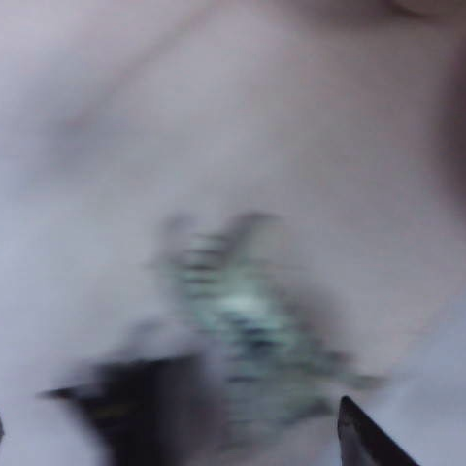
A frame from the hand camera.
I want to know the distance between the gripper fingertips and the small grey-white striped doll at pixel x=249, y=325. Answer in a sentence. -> The gap from the gripper tips to the small grey-white striped doll at pixel x=249, y=325 is around 4 centimeters.
